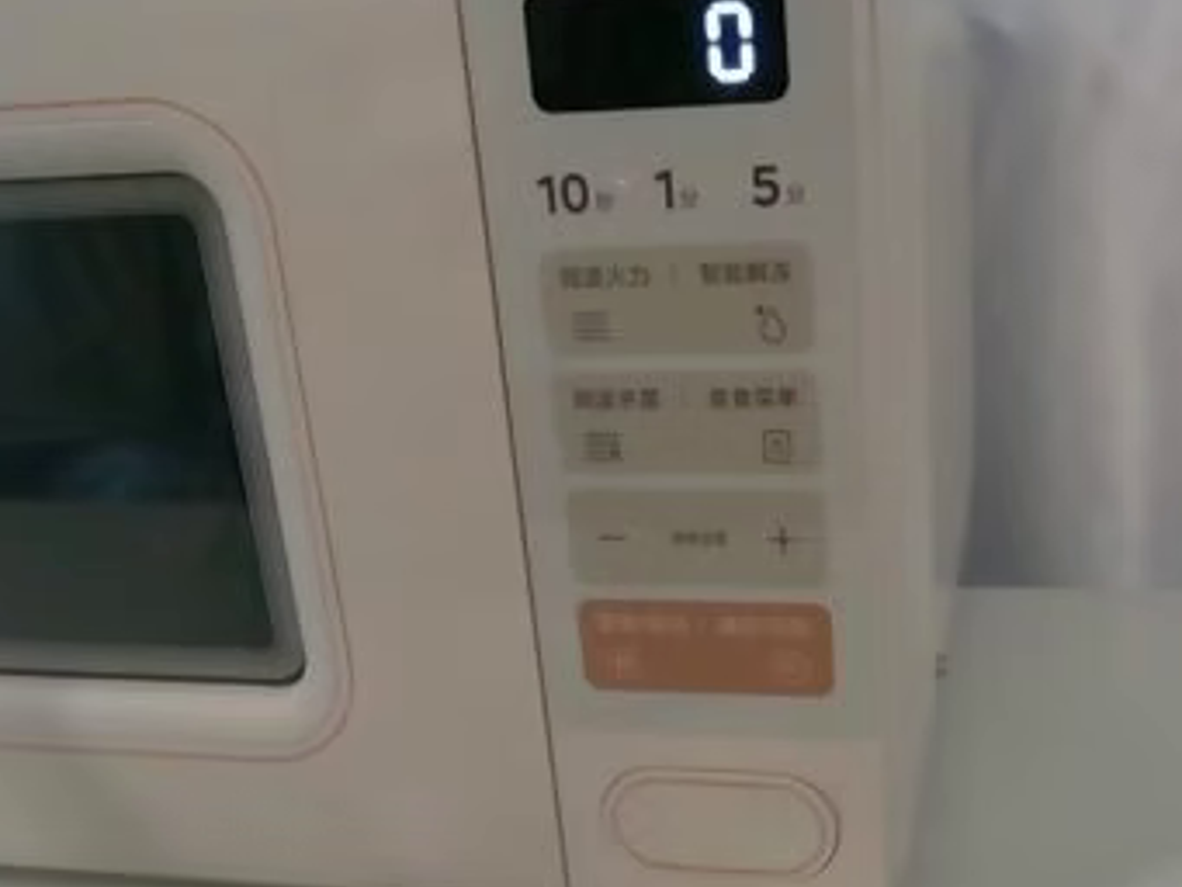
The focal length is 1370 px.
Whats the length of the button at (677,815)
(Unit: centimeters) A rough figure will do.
Looks like 6 cm.

